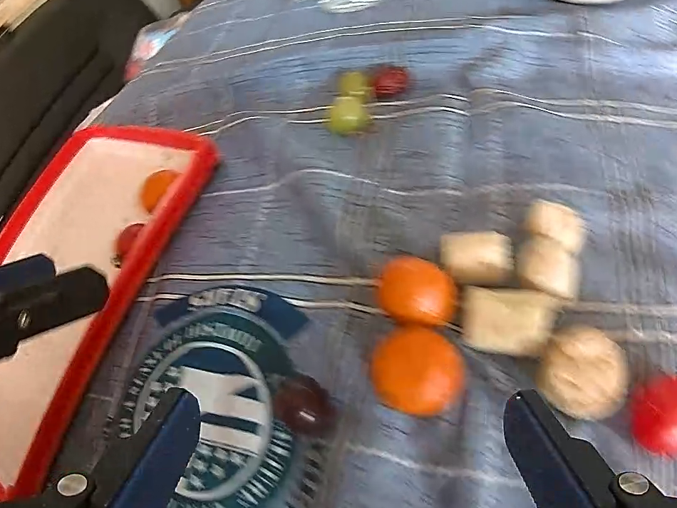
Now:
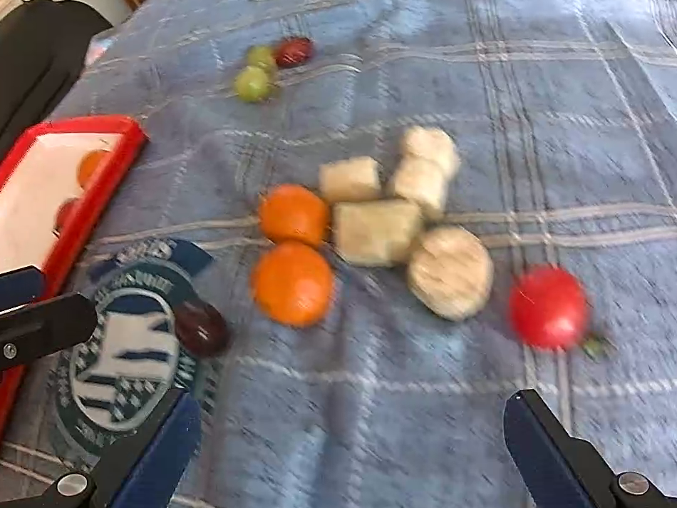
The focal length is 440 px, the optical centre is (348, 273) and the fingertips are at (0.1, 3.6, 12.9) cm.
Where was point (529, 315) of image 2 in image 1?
[650, 421]
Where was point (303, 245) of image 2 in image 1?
[430, 330]
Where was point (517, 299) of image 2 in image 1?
[639, 403]
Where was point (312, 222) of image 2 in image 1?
[439, 304]
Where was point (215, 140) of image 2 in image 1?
[305, 177]
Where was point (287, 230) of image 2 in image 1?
[412, 311]
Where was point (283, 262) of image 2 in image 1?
[410, 351]
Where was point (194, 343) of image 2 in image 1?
[293, 420]
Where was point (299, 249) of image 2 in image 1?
[428, 336]
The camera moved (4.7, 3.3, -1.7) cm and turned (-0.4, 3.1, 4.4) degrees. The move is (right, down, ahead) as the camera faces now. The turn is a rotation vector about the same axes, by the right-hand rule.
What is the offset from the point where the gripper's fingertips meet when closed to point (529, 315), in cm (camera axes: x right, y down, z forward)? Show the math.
In image 1: (650, 421)
Lens distortion: too large to triangulate
Depth by eye ≈ 15.6 cm
Right of the camera ≈ 6.8 cm
Down from the camera ≈ 1.6 cm
From the fingertips = (right, down, depth) - fingertips = (6.8, 1.6, 15.6) - (0.1, 3.6, 12.9) = (6.7, -2.0, 2.7) cm
Is that point where the fingertips would close? no
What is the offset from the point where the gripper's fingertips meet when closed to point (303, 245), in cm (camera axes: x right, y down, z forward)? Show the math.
In image 1: (430, 330)
Lens distortion: small
With the camera's turn undone = (430, 330) rotated by (0.4, -3.1, -4.4) degrees = (410, 321)
Parallax in x = 410 - 303 = 107 px
Pixels from centre = 410 - 348 = 62 px
Depth = (focal length * move right - pixels from centre * move ahead) / parallax = (440 * 4.7 - 62 * (-1.7)) / 107 = (2068 - (-105.4)) / 107 = 2173.4 / 107 = 20.3 cm
Right of the camera = (x - centre x) * depth / focal length = (303 - 348) * 20.3 / 440 = -2.1 cm
Down from the camera = (y - centre y) * depth / focal length = (245 - 273) * 20.3 / 440 = -1.3 cm
From the fingertips = (right, down, depth) - fingertips = (-2.1, -1.3, 20.3) - (0.1, 3.6, 12.9) = (-2.2, -4.9, 7.4) cm
Is that point where the fingertips would close? no
